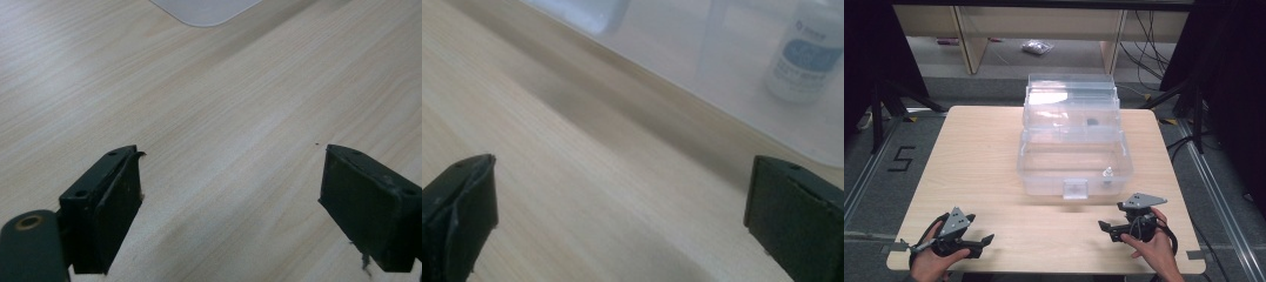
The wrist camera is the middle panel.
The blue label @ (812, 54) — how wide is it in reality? 1.3 cm
